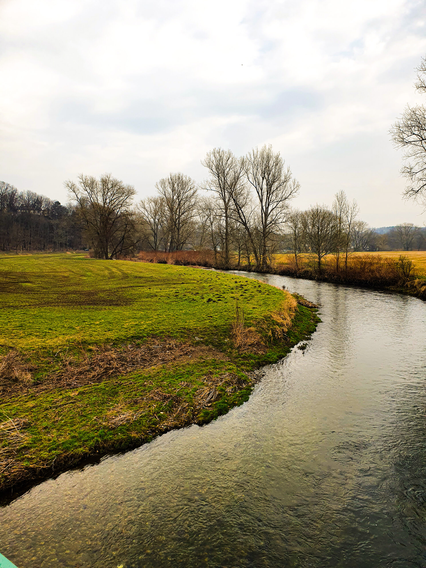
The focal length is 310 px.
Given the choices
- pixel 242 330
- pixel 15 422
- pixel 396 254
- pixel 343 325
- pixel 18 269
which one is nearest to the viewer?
pixel 15 422

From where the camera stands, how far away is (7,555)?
332 centimetres

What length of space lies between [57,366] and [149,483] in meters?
4.29

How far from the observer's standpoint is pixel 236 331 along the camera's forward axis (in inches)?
409

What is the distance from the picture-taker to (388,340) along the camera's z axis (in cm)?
1155

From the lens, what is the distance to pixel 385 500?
426 centimetres

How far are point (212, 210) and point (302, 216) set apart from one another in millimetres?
13851

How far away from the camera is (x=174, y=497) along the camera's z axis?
167 inches

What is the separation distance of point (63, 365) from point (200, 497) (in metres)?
4.95

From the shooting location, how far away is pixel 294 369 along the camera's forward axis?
351 inches

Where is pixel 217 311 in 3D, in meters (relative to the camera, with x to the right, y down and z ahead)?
(0.21, 1.19, 13.28)

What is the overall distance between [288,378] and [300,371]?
0.66 meters

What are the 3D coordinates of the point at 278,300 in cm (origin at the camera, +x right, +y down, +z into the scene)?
(346, 88, 1605)

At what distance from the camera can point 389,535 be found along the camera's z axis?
3.74m

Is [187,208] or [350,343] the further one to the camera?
[187,208]

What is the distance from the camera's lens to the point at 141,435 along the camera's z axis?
18.2 ft

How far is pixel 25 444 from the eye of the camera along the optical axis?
4840 millimetres

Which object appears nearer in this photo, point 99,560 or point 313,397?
point 99,560

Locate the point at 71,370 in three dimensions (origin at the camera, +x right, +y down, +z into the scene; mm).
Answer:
(-3418, 2089, 7379)

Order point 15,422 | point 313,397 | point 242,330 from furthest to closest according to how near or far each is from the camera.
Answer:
point 242,330 > point 313,397 > point 15,422

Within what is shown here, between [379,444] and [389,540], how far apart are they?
198 cm

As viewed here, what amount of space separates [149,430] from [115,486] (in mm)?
1316
